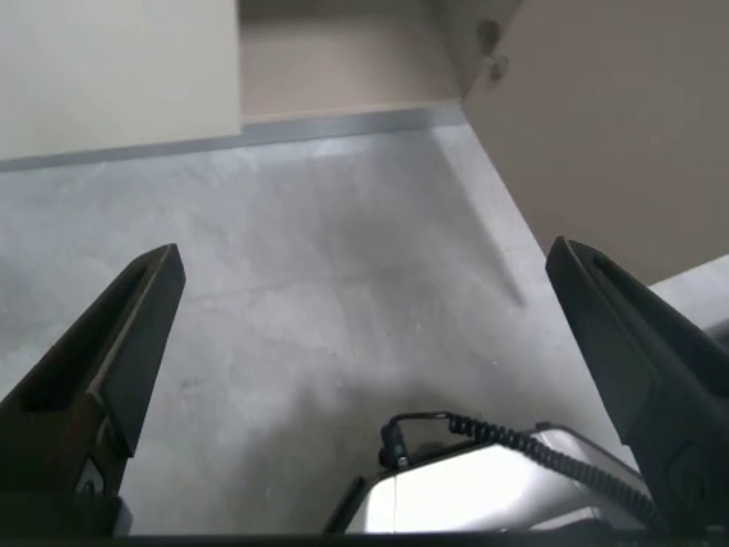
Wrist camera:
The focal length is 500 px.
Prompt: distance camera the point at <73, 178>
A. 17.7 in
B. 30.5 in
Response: B.

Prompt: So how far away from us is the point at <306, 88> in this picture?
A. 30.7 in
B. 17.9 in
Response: A.

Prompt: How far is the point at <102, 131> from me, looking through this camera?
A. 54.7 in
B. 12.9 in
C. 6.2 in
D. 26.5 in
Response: D.

